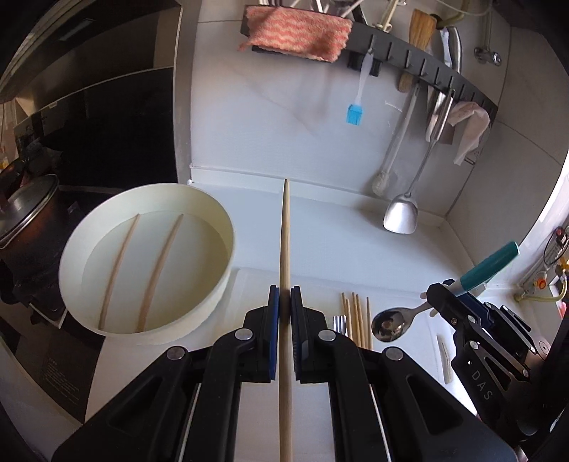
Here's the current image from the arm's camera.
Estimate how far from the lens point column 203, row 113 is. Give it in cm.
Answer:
40.4cm
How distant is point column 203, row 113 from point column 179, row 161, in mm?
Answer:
120mm
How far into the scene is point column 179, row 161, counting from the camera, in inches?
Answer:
16.4in
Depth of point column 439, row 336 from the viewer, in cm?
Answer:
28.8cm
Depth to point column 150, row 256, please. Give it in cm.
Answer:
30.3cm
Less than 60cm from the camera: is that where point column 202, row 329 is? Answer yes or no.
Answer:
Yes
